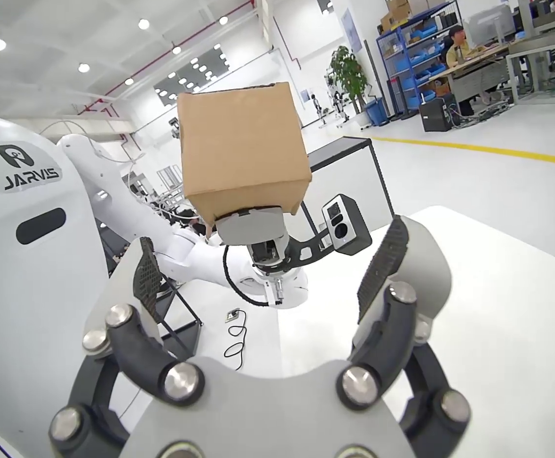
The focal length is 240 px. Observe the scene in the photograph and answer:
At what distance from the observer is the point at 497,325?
38.0cm

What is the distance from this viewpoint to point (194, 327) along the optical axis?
2.021 m

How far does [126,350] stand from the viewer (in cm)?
6.6

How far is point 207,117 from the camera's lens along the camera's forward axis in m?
0.152

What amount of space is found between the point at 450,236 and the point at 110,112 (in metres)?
7.261

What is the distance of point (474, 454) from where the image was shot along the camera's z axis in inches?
10.48

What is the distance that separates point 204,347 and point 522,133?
3518mm

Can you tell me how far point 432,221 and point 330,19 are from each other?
7.095 meters

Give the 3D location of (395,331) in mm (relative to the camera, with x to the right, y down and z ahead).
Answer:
(35, 31, 70)

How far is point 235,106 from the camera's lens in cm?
15.7

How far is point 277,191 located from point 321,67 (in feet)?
23.931

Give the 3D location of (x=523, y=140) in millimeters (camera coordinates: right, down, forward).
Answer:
(2301, -823, 2011)

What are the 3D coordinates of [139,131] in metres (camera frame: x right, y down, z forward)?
(-3.439, -2.404, 5.661)

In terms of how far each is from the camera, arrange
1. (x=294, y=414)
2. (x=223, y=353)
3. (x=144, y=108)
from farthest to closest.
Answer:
(x=144, y=108), (x=223, y=353), (x=294, y=414)

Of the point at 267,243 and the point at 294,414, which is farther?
the point at 267,243

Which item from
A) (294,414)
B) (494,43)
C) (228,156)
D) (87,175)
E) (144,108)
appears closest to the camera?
(294,414)

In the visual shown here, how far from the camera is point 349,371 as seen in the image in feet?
0.191

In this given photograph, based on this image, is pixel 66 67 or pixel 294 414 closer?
pixel 294 414

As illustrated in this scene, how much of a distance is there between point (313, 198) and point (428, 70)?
439.4 cm

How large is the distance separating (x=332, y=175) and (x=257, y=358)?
119.7 cm

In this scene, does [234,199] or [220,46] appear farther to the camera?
[220,46]

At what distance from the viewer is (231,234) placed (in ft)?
0.662

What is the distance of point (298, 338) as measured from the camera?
56.3 centimetres
